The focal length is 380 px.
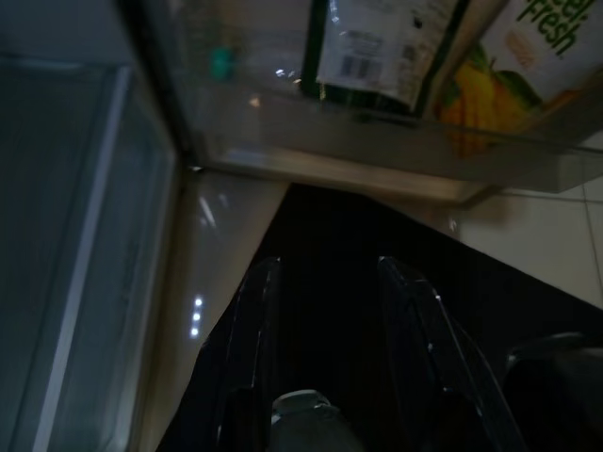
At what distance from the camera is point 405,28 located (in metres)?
0.302

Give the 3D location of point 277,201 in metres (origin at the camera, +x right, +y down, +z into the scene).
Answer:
(-0.046, -0.049, 0.746)

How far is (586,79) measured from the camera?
0.918 ft

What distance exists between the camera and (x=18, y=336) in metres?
0.358

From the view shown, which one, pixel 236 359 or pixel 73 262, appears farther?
pixel 73 262

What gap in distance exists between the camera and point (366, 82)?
31.1 centimetres

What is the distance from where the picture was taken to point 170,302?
65.9 centimetres

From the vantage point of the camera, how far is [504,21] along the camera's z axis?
31.1 centimetres

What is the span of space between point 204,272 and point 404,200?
420 millimetres

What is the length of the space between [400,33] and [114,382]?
553 millimetres

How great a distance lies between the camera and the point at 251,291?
0.086m

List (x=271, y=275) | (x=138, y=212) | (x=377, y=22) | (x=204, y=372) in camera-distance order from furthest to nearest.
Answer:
1. (x=138, y=212)
2. (x=377, y=22)
3. (x=271, y=275)
4. (x=204, y=372)

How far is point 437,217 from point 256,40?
536mm

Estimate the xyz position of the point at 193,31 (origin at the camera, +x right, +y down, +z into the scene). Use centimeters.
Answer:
(-9.8, -17.8, 34.2)

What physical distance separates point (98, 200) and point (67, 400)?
0.692ft

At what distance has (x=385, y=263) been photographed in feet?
0.330

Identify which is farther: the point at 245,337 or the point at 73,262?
the point at 73,262
